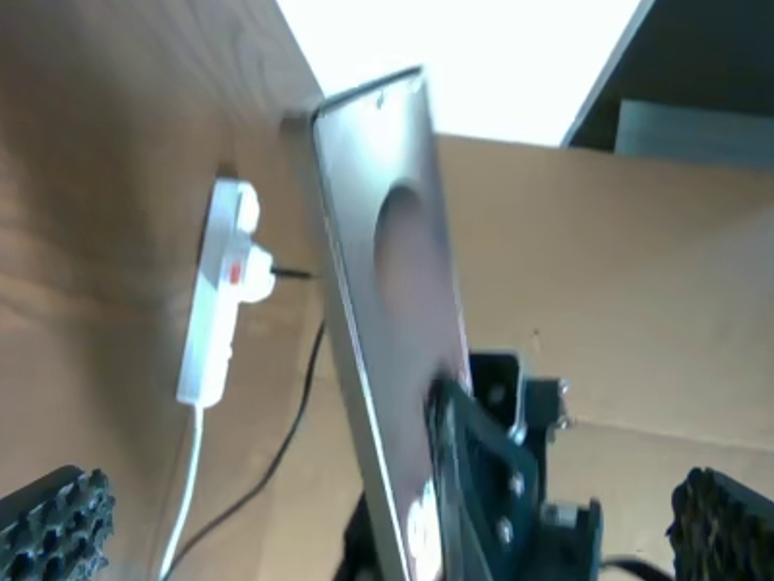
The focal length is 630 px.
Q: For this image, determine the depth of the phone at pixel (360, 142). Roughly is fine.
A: about 16 cm
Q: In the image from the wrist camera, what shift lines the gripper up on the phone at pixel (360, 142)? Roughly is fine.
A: 1 cm to the left, 3 cm up
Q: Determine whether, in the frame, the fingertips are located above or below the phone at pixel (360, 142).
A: below
